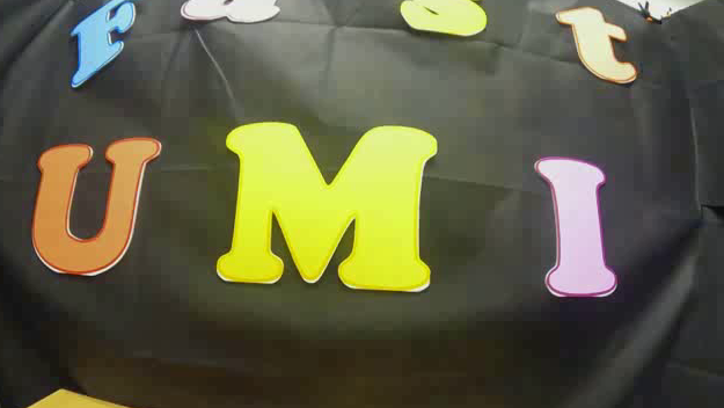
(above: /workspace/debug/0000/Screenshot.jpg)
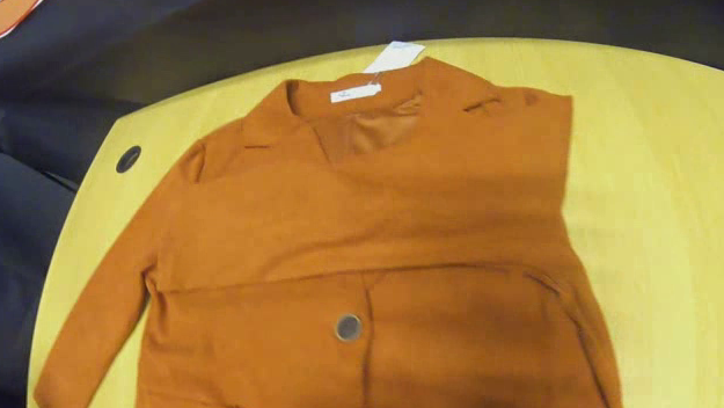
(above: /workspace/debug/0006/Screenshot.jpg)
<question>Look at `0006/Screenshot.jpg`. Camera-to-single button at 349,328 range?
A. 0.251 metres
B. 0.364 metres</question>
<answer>A.</answer>
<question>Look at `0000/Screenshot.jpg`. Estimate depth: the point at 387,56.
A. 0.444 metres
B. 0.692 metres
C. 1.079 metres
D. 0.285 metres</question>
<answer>B.</answer>
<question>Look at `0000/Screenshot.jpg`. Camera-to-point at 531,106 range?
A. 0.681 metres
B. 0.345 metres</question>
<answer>A.</answer>
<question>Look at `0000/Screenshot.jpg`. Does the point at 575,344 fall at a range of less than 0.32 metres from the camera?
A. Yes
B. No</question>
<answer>B.</answer>
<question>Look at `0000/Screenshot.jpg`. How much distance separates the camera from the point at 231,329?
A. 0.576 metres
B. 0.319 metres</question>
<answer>A.</answer>
